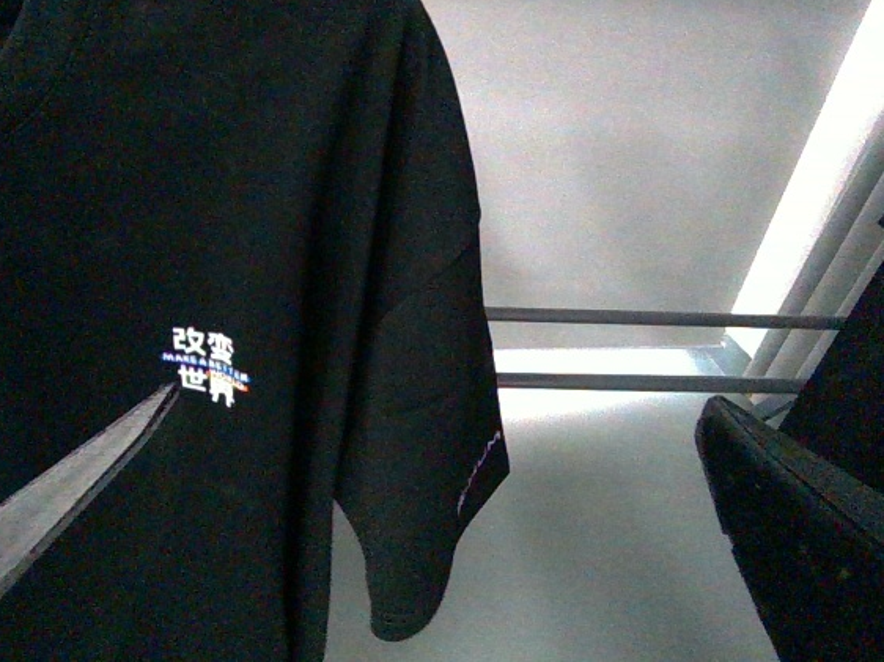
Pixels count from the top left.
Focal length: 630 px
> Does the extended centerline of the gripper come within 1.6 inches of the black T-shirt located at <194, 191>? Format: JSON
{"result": false}
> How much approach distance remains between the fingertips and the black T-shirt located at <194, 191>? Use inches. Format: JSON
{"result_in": 6.9}
